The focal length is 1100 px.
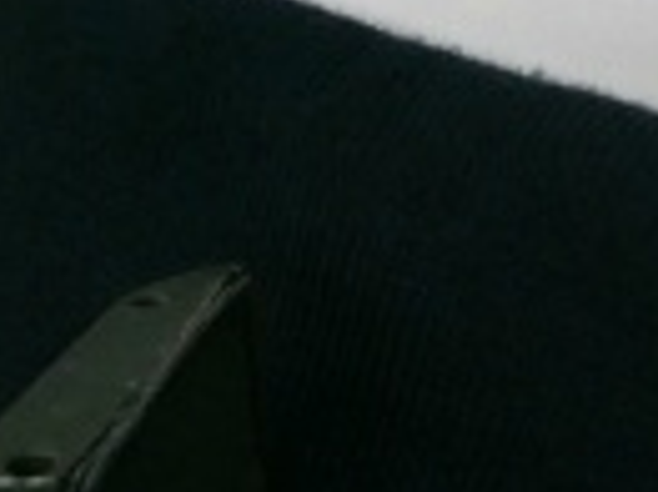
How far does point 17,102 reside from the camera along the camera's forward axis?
0.123 metres

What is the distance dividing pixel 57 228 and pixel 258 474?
0.034 m

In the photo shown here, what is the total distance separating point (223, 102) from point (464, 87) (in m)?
0.025

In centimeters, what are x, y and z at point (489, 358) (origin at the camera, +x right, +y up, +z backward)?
(1.4, -0.9, -9.0)

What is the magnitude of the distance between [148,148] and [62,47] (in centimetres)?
2.0

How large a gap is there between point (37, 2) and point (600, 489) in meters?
0.085

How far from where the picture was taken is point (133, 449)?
7.2 centimetres

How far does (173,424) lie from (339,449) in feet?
0.062

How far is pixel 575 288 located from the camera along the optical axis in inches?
3.58

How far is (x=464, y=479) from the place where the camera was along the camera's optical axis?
0.086 meters

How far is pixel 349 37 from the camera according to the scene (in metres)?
0.114

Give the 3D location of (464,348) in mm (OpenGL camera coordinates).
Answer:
(12, -9, -91)

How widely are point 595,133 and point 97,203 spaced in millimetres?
48

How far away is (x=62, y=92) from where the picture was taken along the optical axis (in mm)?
122

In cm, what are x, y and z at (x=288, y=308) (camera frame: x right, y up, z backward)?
(-0.3, -0.6, -9.8)

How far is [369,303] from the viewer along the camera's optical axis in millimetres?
95

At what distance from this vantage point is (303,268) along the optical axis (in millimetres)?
99

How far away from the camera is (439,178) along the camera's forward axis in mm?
99
